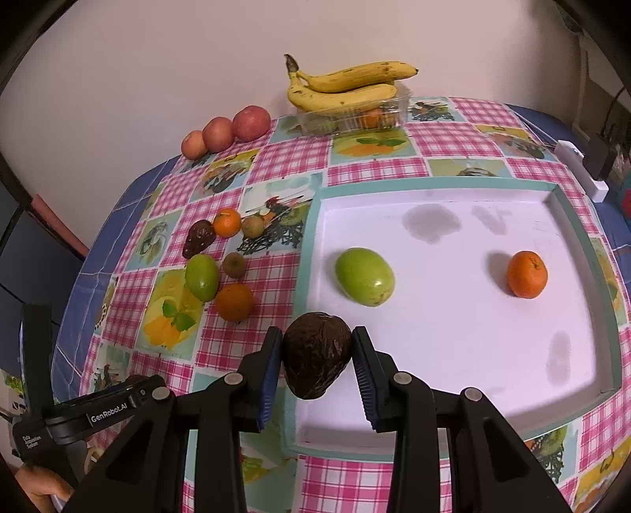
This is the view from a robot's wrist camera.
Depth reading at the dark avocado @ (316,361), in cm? 10.2 cm.
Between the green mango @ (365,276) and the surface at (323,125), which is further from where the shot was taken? The surface at (323,125).
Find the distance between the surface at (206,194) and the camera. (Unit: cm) 35.7 cm.
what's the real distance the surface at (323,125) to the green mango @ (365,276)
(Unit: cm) 28.2 cm.
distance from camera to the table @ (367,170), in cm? 27.0 cm.
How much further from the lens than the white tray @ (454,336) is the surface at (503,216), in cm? 3.4 cm.
